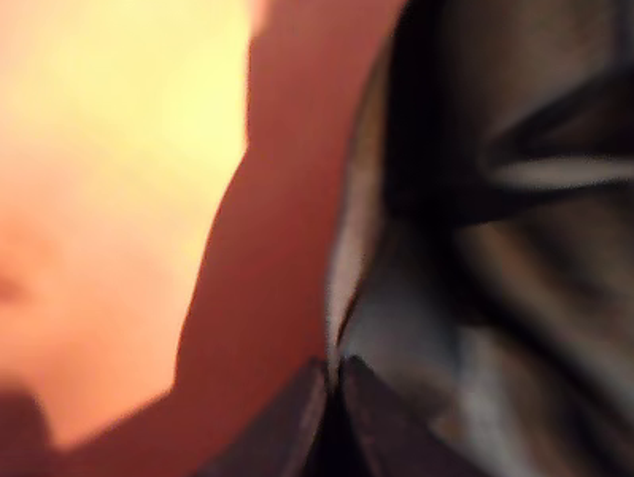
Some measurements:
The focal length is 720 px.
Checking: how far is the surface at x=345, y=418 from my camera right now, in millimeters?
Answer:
113 mm
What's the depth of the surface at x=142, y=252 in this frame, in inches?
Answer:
8.5 in
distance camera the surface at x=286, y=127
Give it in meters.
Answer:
0.227 m
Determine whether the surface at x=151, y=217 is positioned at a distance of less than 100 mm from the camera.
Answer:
No
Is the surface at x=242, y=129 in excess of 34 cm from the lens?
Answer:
No
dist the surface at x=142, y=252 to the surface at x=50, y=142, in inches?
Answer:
1.7 in
